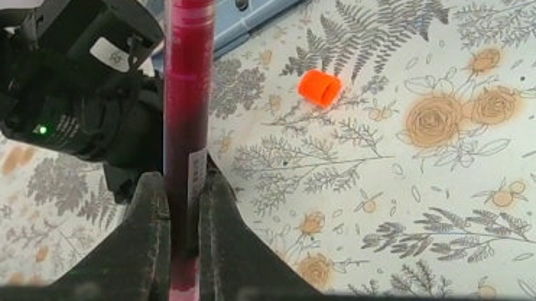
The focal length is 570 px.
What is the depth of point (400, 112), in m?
0.430
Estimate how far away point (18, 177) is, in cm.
79.0
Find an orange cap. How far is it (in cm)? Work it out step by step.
Location: (320, 87)
Edge pixels: (302, 78), (337, 96)
Span in the image = √((337 − 302)² + (96 − 78)²) = 39 px
True span ≈ 3.4 cm
Distance = focal length × true span / span in the image = 570 × 3.4 / 39 = 49.7 cm
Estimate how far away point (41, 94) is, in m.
0.366
